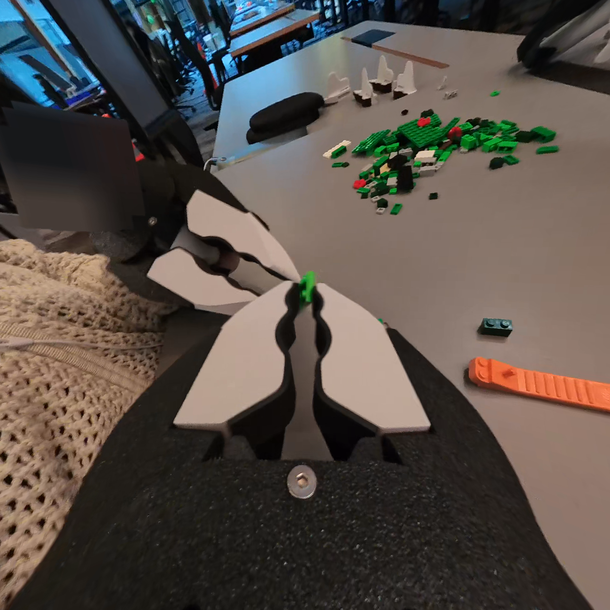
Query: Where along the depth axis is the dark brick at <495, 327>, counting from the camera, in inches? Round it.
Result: 7in.
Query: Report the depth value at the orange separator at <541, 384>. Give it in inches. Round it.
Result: 6in.
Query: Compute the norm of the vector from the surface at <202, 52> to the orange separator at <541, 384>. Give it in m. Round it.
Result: 4.67m.
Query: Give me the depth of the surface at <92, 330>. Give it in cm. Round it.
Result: 21cm.
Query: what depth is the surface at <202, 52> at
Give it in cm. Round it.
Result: 321cm.
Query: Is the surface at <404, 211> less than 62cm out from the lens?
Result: Yep.
